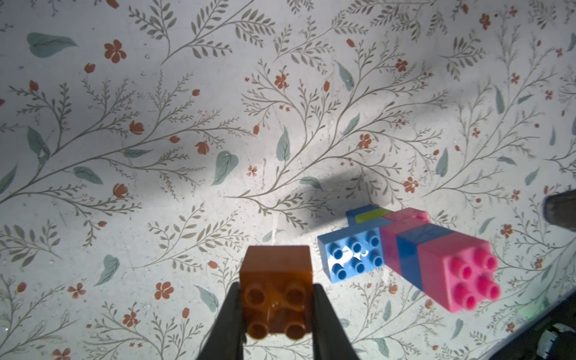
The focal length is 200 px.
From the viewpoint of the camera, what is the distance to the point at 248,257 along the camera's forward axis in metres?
0.094

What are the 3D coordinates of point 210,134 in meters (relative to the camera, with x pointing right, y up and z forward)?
(-0.072, 0.040, 0.188)

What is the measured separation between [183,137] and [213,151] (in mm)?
28

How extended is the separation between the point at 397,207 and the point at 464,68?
0.585ft

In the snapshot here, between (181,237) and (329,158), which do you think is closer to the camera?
(181,237)

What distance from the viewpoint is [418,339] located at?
25.1 cm

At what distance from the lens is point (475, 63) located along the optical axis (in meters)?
0.245

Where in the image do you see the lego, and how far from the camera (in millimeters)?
[355, 255], 161 millimeters

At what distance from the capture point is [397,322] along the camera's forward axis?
243mm

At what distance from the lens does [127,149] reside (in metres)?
0.175

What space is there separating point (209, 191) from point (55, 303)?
0.153 metres

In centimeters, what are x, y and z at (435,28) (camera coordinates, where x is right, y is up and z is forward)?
(16.9, 16.3, 23.1)

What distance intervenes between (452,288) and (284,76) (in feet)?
0.655

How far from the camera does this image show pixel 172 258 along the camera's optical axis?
187 mm

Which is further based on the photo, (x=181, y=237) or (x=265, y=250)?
(x=181, y=237)

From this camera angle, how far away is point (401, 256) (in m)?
0.145

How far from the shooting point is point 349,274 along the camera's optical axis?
159mm

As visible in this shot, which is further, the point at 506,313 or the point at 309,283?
the point at 506,313
